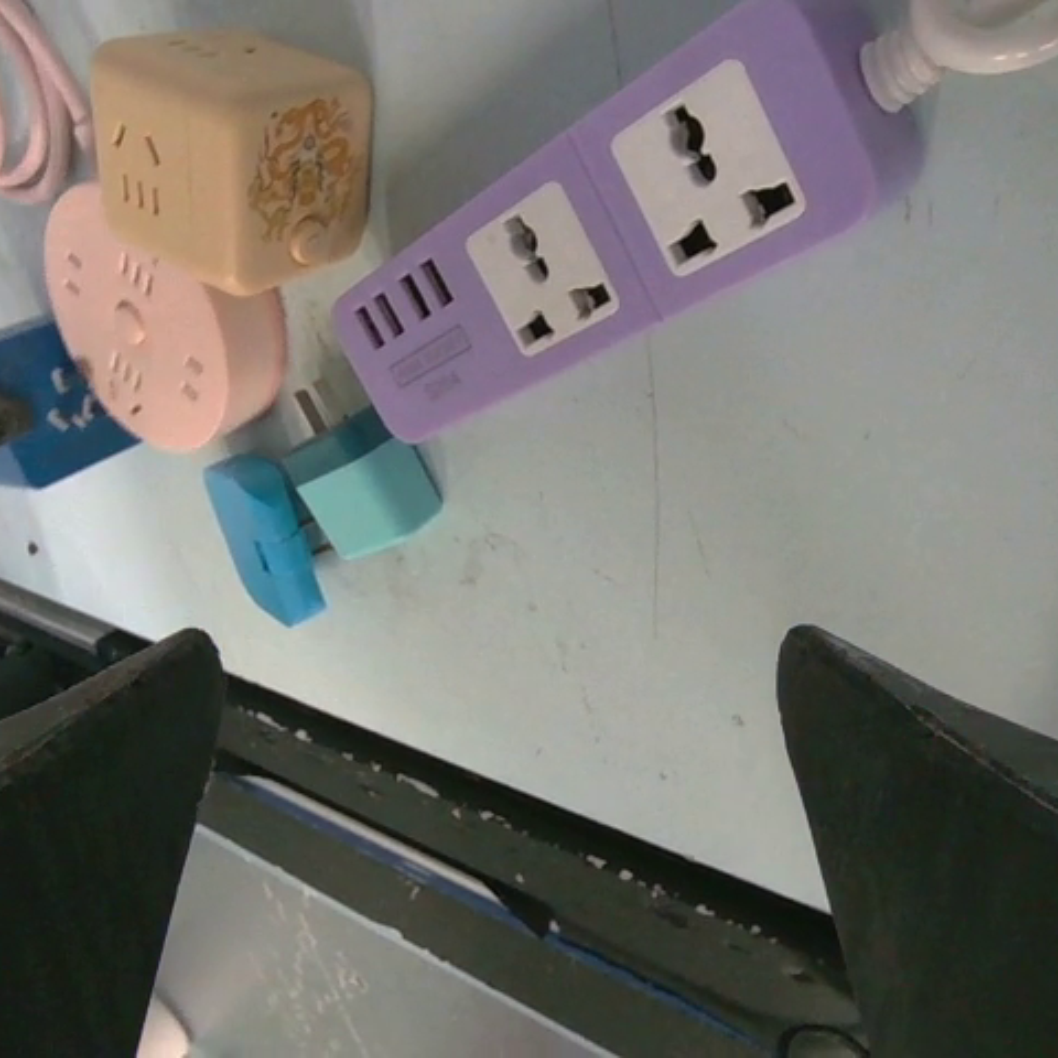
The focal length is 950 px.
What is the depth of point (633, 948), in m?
0.386
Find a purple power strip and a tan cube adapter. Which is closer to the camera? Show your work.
Purple power strip: at (688, 188), depth ≈ 20.1 cm
Tan cube adapter: at (234, 115), depth ≈ 23.3 cm
Depths: 20.1 < 23.3
Closer to the camera: purple power strip
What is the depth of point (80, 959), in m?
0.101
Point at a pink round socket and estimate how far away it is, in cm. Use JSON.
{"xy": [177, 347], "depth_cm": 33.5}
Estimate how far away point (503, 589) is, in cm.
33.8
